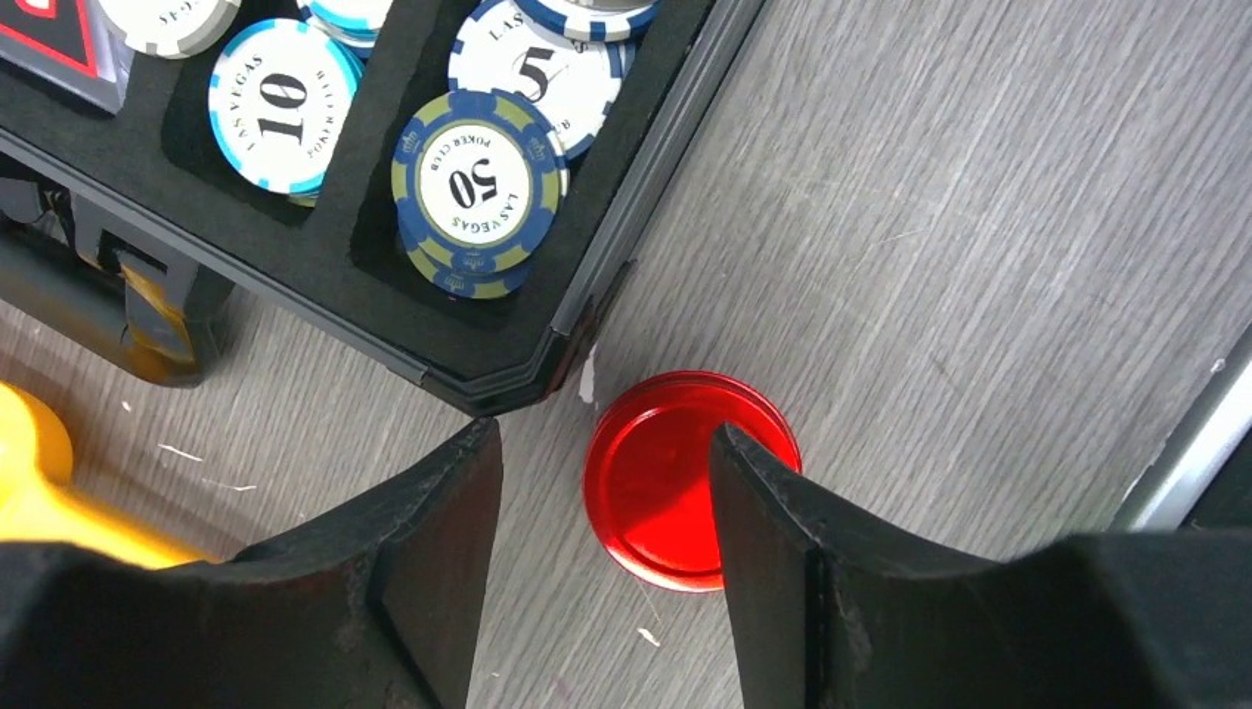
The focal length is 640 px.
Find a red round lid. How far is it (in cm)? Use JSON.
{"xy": [645, 480], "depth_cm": 18.2}
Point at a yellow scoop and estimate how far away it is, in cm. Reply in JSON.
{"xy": [49, 513], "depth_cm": 18.5}
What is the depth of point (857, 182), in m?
0.176
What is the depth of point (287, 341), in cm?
20.7
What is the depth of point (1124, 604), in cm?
3.3
